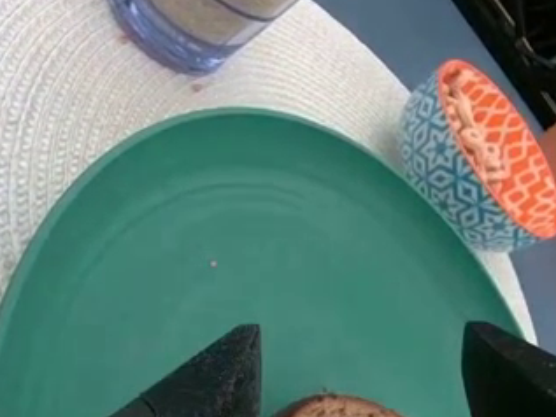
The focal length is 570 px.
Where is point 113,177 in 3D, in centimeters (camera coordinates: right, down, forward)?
(-4.7, -0.9, 16.7)

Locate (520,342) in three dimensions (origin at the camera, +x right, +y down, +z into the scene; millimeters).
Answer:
(40, 22, 91)

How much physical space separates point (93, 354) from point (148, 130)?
0.069 metres

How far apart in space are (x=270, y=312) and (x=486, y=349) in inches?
5.58

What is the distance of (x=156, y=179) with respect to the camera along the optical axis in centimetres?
19.4

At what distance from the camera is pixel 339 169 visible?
0.864 feet

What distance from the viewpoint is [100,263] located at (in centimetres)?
17.6

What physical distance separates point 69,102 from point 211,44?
0.223ft

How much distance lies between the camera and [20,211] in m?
0.184

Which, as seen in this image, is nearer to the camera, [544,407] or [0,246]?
[544,407]

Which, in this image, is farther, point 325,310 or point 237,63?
point 237,63

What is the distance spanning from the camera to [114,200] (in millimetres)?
176

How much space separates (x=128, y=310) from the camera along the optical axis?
0.182 metres

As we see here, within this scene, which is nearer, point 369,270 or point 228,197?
point 228,197

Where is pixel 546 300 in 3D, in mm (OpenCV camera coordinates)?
(208, 71, 424)

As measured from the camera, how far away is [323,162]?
0.258 metres

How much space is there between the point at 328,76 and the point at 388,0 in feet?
0.581

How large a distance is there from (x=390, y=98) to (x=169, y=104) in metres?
0.195

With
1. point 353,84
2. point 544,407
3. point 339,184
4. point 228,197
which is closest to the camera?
point 544,407

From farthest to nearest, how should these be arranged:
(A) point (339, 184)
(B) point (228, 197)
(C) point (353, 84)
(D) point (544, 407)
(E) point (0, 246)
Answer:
(C) point (353, 84) > (A) point (339, 184) > (B) point (228, 197) > (E) point (0, 246) > (D) point (544, 407)

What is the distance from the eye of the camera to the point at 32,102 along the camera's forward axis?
0.207 m

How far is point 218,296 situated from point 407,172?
0.155 metres

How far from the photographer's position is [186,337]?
0.637ft
